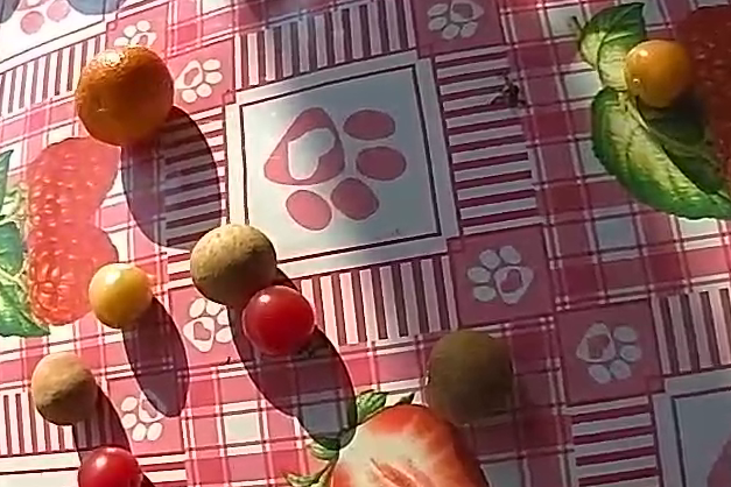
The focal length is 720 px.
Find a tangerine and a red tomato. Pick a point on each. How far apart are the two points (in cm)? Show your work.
Tangerine: at (125, 87), depth ≈ 22.2 cm
Red tomato: at (280, 318), depth ≈ 21.5 cm
Gap across the image ≈ 10.0 cm
Depth gap = 22.2 - 21.5 = 0.7 cm
Total distance = √(gap across the image² + depth gap²) = √(10.0² + 0.7²) = 10.0 cm
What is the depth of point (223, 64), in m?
0.250
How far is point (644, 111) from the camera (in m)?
0.219
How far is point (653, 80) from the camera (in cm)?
20.5
